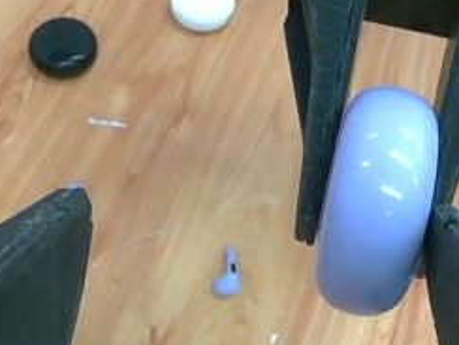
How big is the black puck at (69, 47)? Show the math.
True span ≈ 4.7 cm
Edges: (29, 47), (96, 47)
Span in pixels = 96 − 29 = 67 px
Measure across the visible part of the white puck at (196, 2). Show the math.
True span ≈ 4.7 cm
Edges: (172, 2), (234, 2)
Span in pixels = 234 − 172 = 62 px
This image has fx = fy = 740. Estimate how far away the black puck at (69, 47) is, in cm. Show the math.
Distance from the camera = focal length × true span ÷ span in pixels = 740 × 4.7 ÷ 67 = 51.9 cm
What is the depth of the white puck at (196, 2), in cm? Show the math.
Distance from the camera = focal length × true span ÷ span in pixels = 740 × 4.7 ÷ 62 = 56.1 cm
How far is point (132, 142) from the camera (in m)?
0.508
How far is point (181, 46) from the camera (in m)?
0.558
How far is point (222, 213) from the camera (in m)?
0.486
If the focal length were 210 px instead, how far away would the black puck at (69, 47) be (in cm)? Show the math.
Distance from the camera = focal length × true span ÷ span in pixels = 210 × 4.7 ÷ 67 = 14.7 cm
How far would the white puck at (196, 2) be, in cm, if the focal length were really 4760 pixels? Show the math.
Distance from the camera = focal length × true span ÷ span in pixels = 4760 × 4.7 ÷ 62 = 360.8 cm
